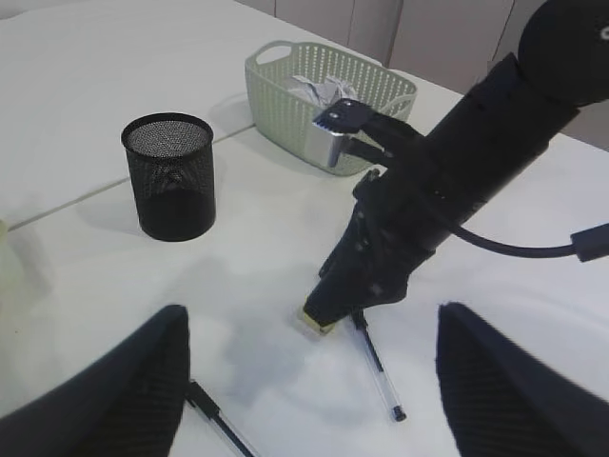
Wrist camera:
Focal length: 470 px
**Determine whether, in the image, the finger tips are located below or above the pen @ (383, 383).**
The finger tips appear above the pen @ (383, 383) in the image.

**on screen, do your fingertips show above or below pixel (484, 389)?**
The fingertips appear above pixel (484, 389) in the frame.

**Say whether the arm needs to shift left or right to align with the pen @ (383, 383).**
Horizontally, the pen @ (383, 383) is offset from the gripper to the right.

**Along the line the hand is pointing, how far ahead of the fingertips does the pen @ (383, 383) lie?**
Along the tool axis, the pen @ (383, 383) sits beyond the tool tip by 0.202 metres.

